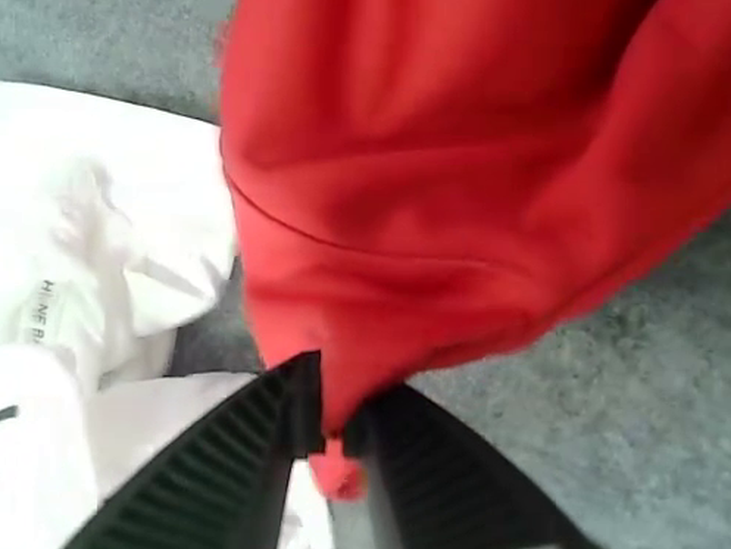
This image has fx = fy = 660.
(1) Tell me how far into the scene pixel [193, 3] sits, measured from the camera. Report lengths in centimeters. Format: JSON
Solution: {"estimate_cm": 19.3}
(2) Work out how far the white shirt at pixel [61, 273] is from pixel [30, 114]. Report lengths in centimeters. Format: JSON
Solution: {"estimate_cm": 5.7}
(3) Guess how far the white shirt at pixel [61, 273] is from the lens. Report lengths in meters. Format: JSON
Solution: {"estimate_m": 0.189}
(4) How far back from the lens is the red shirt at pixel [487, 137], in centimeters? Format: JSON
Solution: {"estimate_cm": 13.7}
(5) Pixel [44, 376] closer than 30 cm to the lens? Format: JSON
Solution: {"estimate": true}
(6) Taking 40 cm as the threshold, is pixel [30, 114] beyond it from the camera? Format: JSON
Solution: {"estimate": false}
